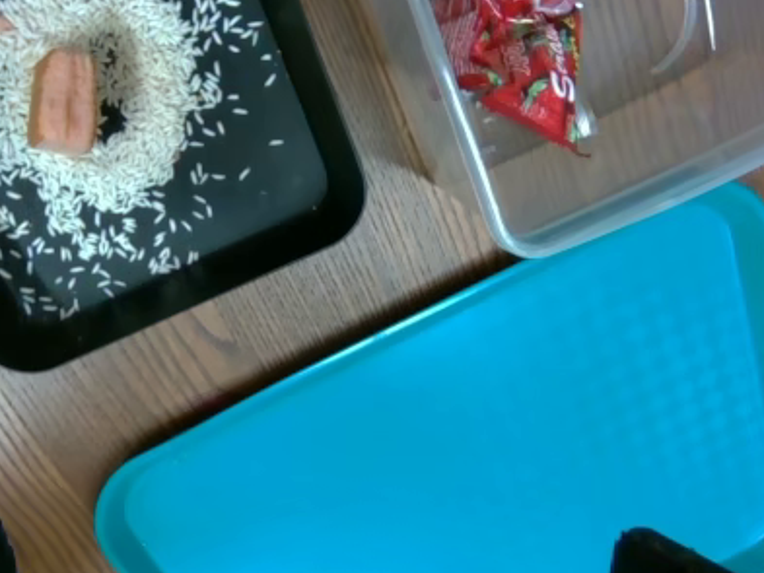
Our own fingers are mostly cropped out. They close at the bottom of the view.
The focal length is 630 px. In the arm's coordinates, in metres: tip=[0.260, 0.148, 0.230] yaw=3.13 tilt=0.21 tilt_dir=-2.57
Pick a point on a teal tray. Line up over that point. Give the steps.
Teal tray: pixel (364, 531)
Spot straight below the gripper: (231, 238)
Gap right in the picture ≈ 0.075 m
Gap up in the picture ≈ -0.185 m
Picture right, in the arm's axes = (cos(yaw), sin(yaw)) = (cos(3.13), sin(3.13)) = (-1.000, 0.012)
Picture up, in the arm's axes = (-sin(yaw), cos(yaw)) = (-0.012, -1.000)
Move = gap right × picture right + gap up × picture up = 0.075 × (-1.000, 0.012) + (-0.185) × (-0.012, -1.000) = (-0.073, 0.186) m
Target = tip + move = (0.260, 0.148) + (-0.073, 0.186) = (0.187, 0.334) m
Length of the move = √((-0.073)² + 0.186²) = 0.200 m
Lined up before moving (within 0.02 m)? 0.200 ≥ 0.02, so no
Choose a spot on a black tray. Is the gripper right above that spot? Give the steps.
Black tray: pixel (275, 226)
Spot straight below the gripper: (231, 238)
Gap right in the picture ≈ 0.021 m
Gap up in the picture ≈ 0.006 m
Picture right, in the arm's axes = (cos(yaw), sin(yaw)) = (cos(3.13), sin(3.13)) = (-1.000, 0.012)
Picture up, in the arm's axes = (-sin(yaw), cos(yaw)) = (-0.012, -1.000)
Move = gap right × picture right + gap up × picture up = 0.021 × (-1.000, 0.012) + 0.006 × (-0.012, -1.000) = (-0.021, -0.006) m
Target = tip + move = (0.260, 0.148) + (-0.021, -0.006) = (0.239, 0.142) m
Length of the move = √((-0.021)² + (-0.006)²) = 0.022 m
Lined up (within 0.02 m)? 0.022 ≥ 0.02, so no
